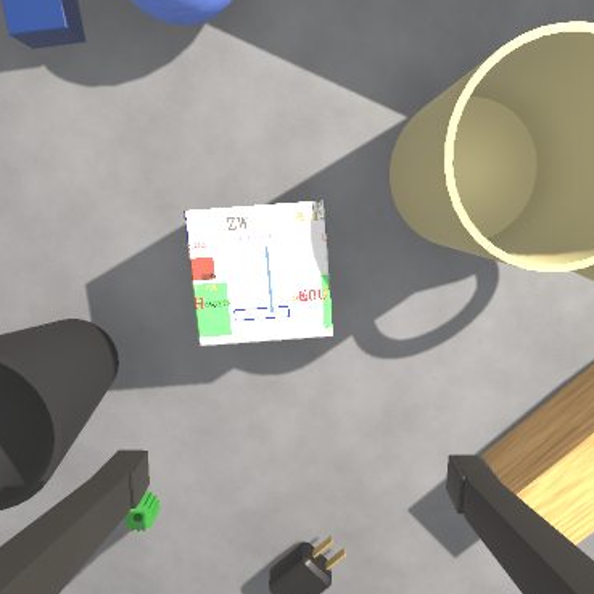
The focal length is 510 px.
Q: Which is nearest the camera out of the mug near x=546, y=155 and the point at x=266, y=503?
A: The mug near x=546, y=155
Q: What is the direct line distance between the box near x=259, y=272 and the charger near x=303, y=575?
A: ~20.8cm
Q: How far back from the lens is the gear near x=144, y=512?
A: ~32.1cm
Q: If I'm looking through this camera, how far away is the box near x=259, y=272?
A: ~24.0cm
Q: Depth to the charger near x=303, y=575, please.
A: ~32.1cm
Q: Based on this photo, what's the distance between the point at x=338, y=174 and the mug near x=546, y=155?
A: ~11.6cm
